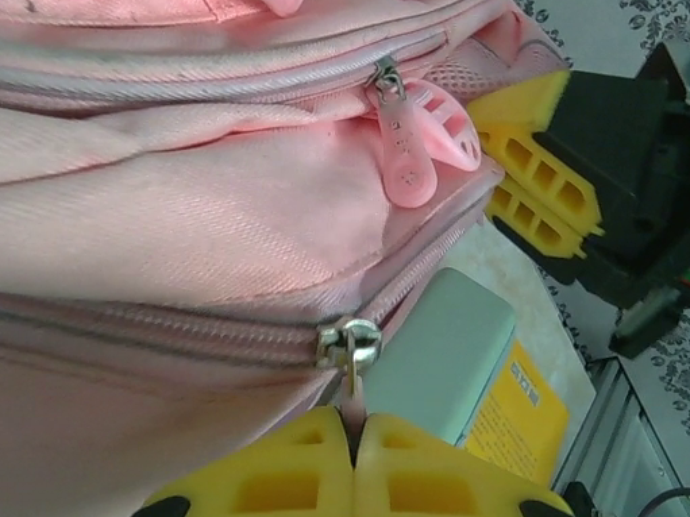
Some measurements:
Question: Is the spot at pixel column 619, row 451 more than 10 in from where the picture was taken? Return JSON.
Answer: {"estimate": true}

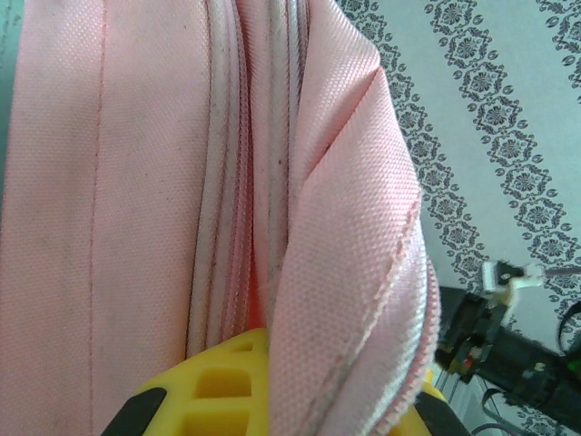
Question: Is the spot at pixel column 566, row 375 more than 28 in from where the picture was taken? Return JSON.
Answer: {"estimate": false}

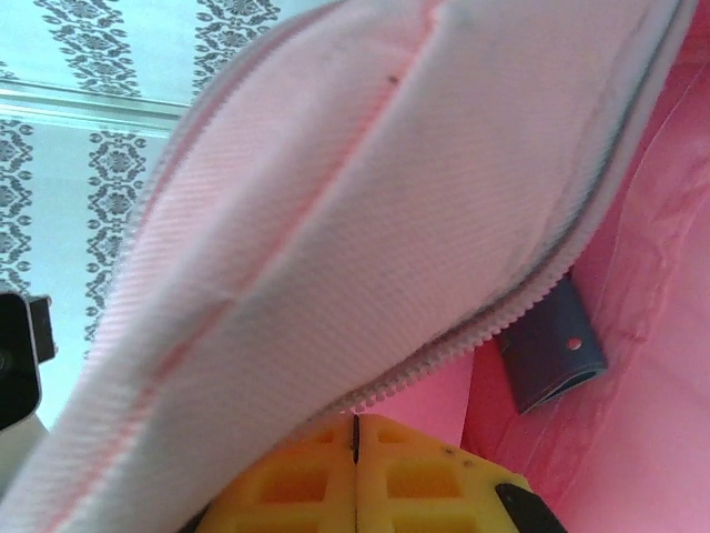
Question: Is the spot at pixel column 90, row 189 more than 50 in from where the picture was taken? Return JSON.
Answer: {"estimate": false}

